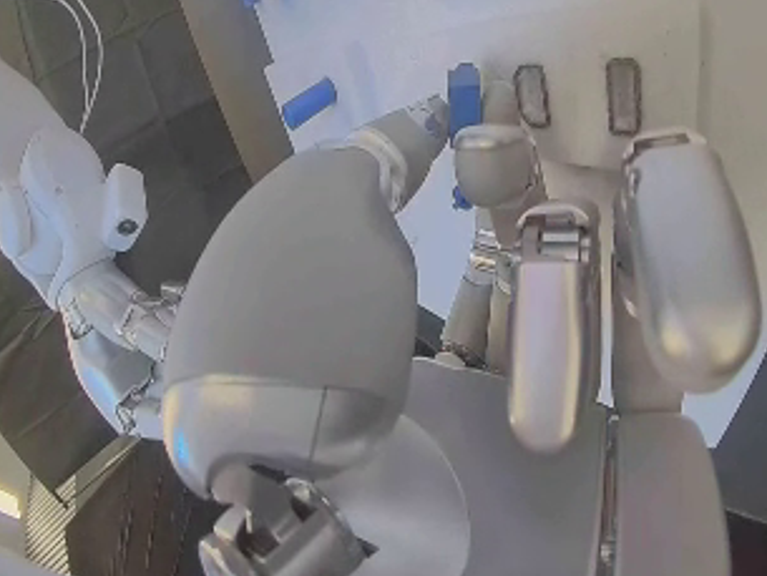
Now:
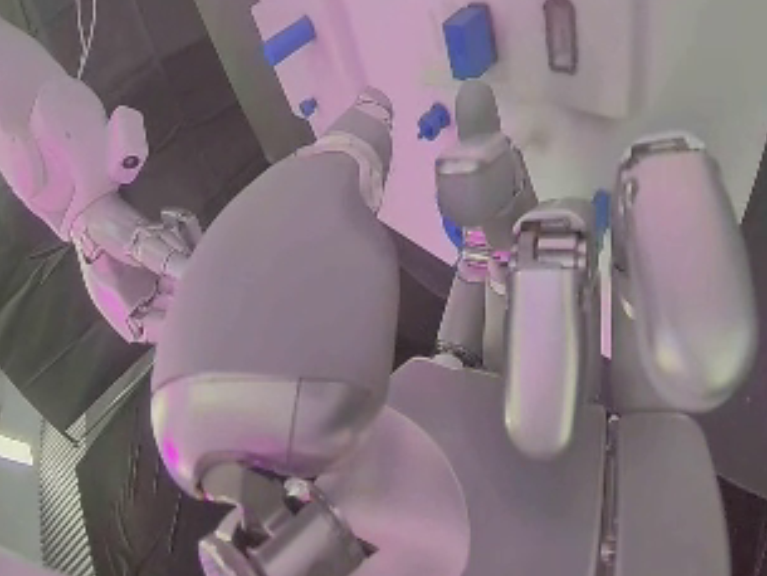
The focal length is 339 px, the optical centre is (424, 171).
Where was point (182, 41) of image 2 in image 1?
[187, 102]
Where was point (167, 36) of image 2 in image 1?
[172, 96]
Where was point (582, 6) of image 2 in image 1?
[648, 67]
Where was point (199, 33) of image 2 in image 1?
[205, 95]
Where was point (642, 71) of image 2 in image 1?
[703, 130]
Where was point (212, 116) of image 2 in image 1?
[216, 180]
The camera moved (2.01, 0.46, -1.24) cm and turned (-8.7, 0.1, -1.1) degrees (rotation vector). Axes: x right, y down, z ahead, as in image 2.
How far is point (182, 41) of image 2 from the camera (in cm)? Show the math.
In image 1: (187, 102)
Lens distortion: too large to triangulate
Estimated depth ≈ 85.8 cm
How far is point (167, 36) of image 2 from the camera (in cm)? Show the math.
In image 1: (172, 96)
Lens distortion: too large to triangulate
Estimated depth ≈ 81.0 cm
